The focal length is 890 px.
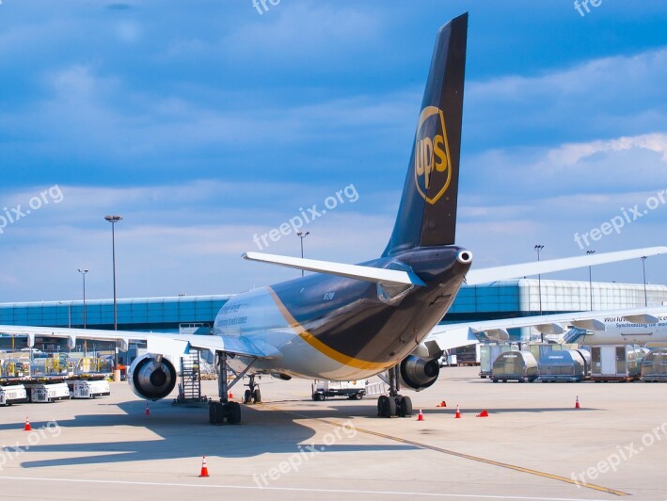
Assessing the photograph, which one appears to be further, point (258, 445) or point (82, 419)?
point (82, 419)

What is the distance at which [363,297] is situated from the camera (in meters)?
22.2

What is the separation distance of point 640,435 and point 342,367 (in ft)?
25.6

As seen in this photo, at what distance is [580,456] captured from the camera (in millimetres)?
18722

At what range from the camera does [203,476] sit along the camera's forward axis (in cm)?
1660

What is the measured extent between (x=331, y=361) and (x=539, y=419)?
744 centimetres

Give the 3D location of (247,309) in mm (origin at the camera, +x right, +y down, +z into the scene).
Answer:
(-3230, 2219, 33551)

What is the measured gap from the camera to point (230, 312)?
120 ft

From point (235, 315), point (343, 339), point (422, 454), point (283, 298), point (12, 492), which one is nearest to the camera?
point (12, 492)

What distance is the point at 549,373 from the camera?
52391 mm

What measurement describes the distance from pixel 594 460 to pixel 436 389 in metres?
28.9

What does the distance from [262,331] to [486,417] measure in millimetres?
7966

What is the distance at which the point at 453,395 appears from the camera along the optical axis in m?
41.2

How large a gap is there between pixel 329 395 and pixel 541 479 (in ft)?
80.7

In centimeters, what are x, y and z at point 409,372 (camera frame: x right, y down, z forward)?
(259, 415, 3029)

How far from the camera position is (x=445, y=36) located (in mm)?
20979

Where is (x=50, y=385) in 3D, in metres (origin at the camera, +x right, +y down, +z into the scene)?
(-13.97, 6.66, 43.82)

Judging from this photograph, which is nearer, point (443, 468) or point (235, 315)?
point (443, 468)

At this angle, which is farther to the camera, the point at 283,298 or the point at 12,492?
the point at 283,298

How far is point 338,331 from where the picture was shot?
2333cm

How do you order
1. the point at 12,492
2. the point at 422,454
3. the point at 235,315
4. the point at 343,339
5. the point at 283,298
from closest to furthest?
1. the point at 12,492
2. the point at 422,454
3. the point at 343,339
4. the point at 283,298
5. the point at 235,315

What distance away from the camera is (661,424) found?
83.8 ft

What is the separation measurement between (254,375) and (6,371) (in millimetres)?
41408
